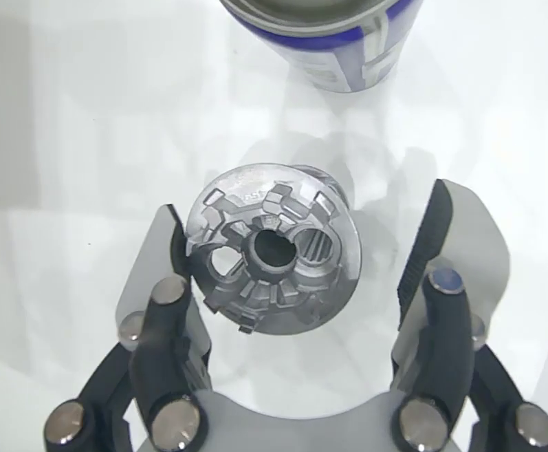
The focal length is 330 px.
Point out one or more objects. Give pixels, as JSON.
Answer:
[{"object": "hub", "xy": [273, 254]}]

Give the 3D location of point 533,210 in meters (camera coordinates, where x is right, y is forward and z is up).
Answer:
(0.107, 0.127, 0.004)

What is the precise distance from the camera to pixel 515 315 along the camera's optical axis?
14.3cm

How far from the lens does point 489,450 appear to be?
71 mm

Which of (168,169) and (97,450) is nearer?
(97,450)

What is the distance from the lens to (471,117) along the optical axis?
0.124 m

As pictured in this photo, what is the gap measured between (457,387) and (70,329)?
0.775 ft

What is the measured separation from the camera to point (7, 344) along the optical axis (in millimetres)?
256

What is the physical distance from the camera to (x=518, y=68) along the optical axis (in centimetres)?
11.1

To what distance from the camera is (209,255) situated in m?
0.104

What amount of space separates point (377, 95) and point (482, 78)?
0.043 meters

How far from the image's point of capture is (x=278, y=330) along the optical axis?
0.114m

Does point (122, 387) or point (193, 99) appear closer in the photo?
point (122, 387)

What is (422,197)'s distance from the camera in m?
0.142

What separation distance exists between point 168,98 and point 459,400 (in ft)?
0.543

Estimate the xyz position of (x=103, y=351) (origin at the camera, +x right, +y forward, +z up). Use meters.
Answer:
(-0.106, 0.232, -0.078)

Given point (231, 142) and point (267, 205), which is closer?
point (267, 205)

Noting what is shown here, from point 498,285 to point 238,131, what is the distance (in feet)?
0.413
